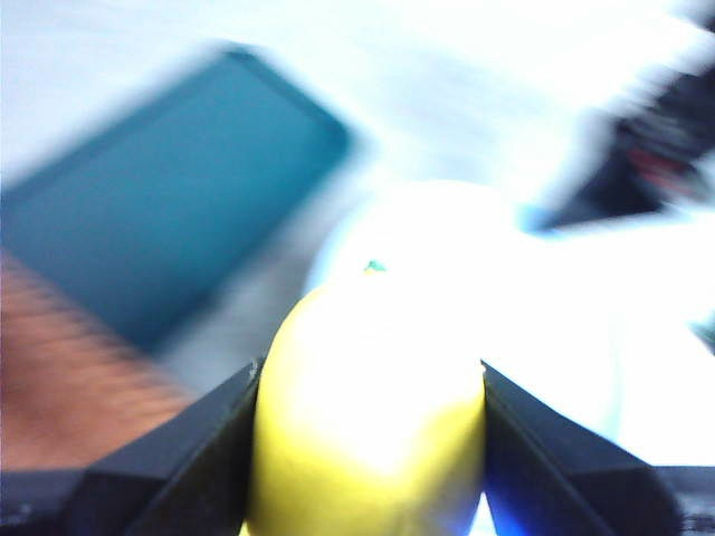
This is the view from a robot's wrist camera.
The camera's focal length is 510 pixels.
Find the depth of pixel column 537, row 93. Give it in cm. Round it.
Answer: 54 centimeters
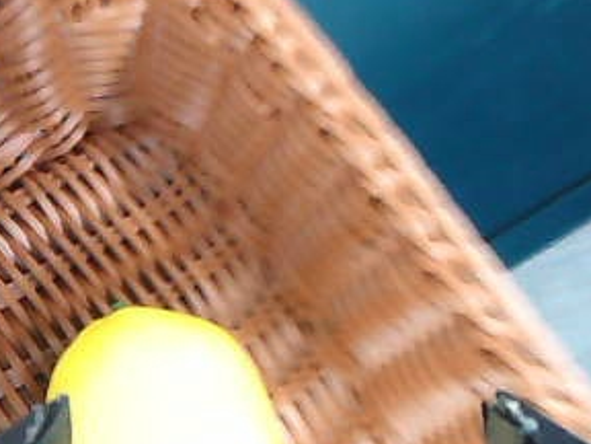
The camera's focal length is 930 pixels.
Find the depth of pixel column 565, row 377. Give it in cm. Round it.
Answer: 22 centimeters
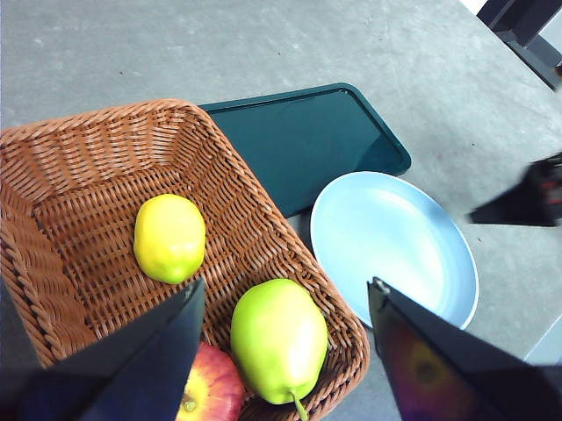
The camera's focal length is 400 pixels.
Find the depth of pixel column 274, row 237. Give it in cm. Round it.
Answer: 34 centimeters
